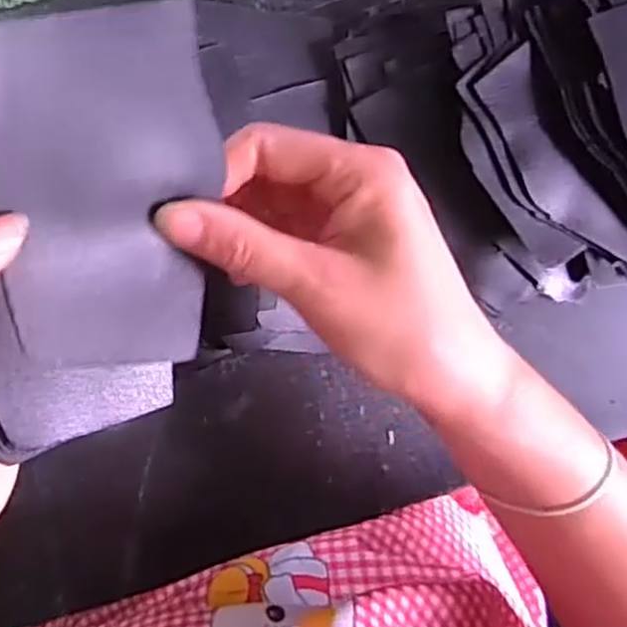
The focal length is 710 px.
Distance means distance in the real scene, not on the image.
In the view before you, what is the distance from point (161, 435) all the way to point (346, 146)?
0.622ft

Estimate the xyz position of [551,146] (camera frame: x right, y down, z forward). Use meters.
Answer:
(0.108, -0.080, 0.341)

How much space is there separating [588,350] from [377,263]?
0.220 m

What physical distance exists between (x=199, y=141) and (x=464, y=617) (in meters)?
0.233

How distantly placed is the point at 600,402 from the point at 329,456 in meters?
0.151

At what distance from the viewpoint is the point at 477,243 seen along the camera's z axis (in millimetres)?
348

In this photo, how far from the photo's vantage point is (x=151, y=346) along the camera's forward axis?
0.239m

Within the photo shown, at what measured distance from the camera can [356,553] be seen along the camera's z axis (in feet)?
1.189

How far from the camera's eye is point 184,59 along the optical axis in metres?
0.208

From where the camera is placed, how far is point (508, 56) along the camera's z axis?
1.093 ft

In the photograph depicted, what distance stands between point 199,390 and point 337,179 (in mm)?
163

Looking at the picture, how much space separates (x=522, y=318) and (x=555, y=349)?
0.089 ft

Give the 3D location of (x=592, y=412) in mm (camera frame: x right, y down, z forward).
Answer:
(145, 48, 420)

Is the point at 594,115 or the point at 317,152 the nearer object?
the point at 317,152

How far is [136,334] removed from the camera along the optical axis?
0.235m

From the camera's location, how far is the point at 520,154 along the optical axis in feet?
1.095

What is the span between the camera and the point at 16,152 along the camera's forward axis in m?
0.194

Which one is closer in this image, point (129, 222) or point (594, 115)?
point (129, 222)

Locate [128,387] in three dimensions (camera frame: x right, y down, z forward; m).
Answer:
(-0.062, 0.024, 0.235)

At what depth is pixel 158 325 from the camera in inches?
9.41
